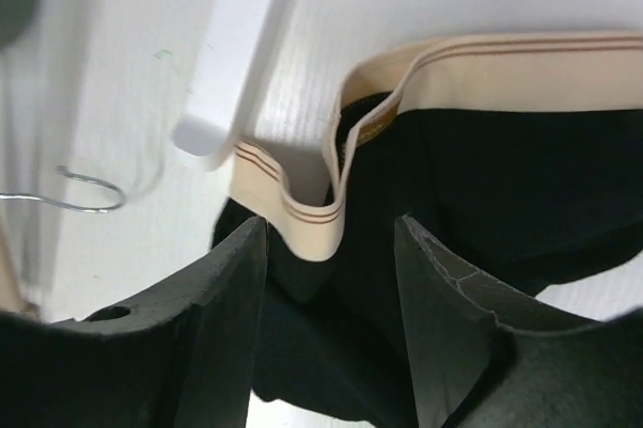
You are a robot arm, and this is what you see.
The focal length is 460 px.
For the fingertips to be even with the beige waistband, the arm must advance 8.7 cm.
Compared with the fingertips, the hook at (64,172) sits off to the side by 17.4 cm to the left.
The horizontal offset in the image from the tool tip to the black fabric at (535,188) is 8.8 cm to the right.
